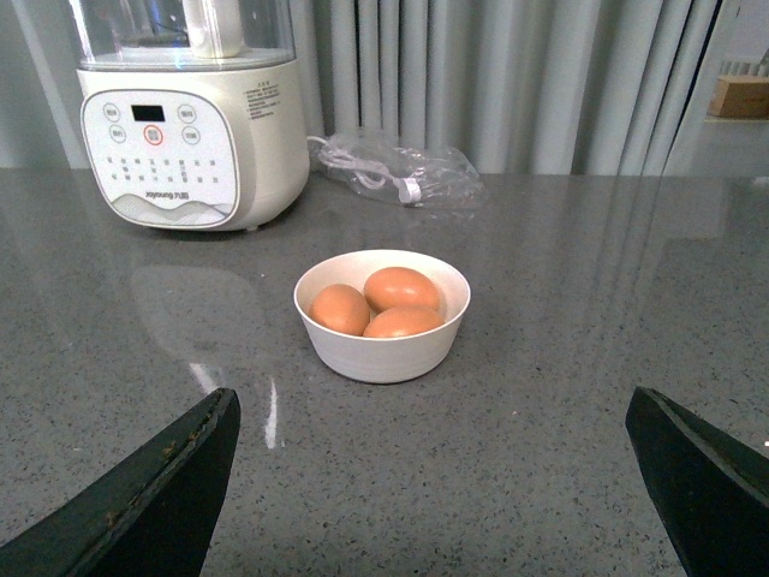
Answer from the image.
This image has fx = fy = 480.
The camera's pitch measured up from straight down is 60 degrees.
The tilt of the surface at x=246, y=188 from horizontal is 85 degrees.
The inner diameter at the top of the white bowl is 10.9 cm.
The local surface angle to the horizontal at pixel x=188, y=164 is 89 degrees.
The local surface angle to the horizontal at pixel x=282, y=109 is 89 degrees.
